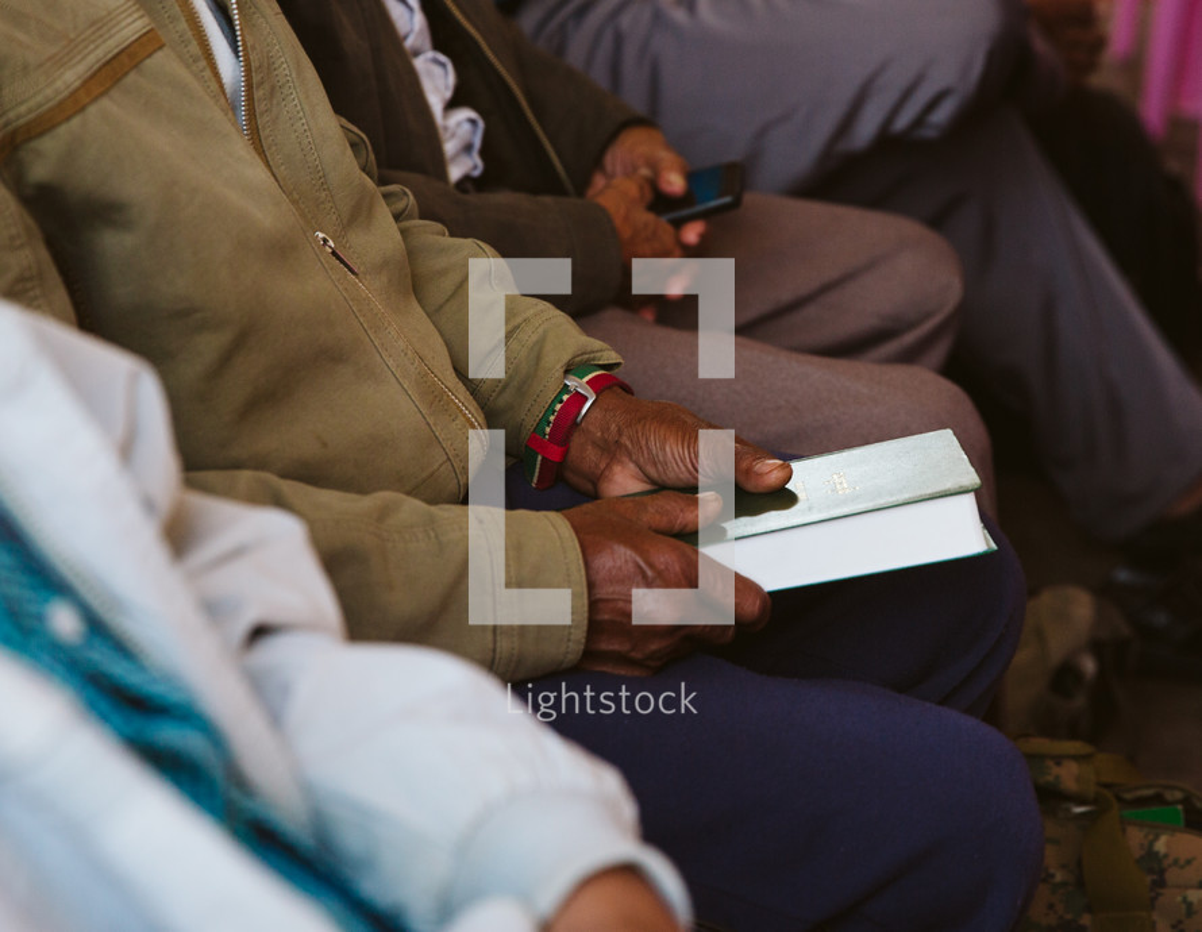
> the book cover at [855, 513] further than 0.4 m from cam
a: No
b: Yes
b: Yes
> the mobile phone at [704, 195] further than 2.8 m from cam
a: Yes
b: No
b: No
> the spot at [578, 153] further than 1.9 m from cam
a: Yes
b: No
b: No
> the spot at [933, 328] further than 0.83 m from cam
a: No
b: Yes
b: Yes
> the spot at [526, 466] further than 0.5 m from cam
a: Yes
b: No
a: Yes
